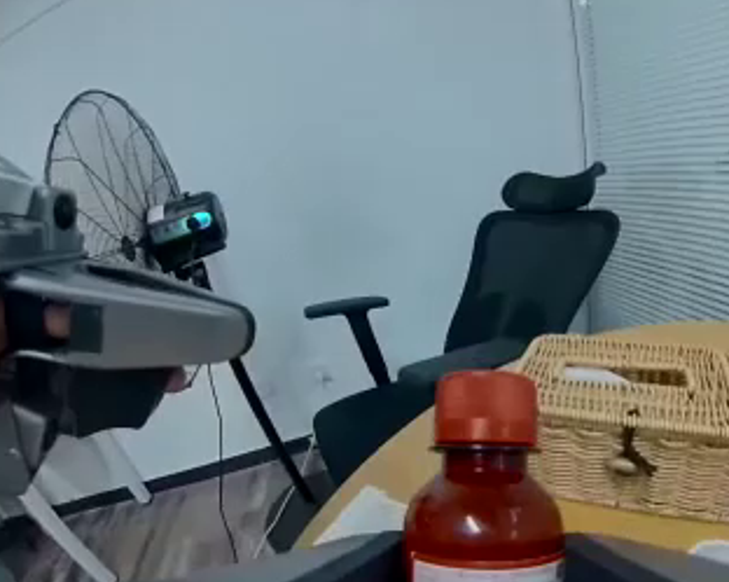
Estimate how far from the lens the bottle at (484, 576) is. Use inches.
In camera coordinates, the bottle at (484, 576) has a depth of 2.7 in.
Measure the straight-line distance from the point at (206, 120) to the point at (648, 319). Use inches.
distance from the point at (206, 120) to the point at (648, 319) is roughly 62.9 in
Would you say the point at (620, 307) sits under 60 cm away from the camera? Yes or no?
No.
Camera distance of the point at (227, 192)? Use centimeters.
The point at (227, 192) lies at roughly 130.1 cm from the camera.
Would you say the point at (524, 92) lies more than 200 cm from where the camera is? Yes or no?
No.
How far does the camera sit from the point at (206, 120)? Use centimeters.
The point at (206, 120) lies at roughly 124.3 cm from the camera.
